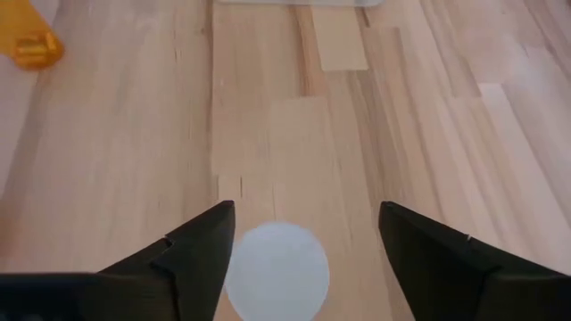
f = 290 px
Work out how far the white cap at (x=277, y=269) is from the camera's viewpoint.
About 12.2 cm from the camera.
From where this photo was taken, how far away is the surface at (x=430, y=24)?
It's about 28.0 cm away.
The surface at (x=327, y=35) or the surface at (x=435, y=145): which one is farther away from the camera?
Looks like the surface at (x=327, y=35).
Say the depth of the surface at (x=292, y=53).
Roughly 25.4 cm.
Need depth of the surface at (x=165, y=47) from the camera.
24.8 cm.
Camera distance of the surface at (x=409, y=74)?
Its depth is about 25.4 cm.
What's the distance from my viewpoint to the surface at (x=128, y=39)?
It's 24.9 cm away.
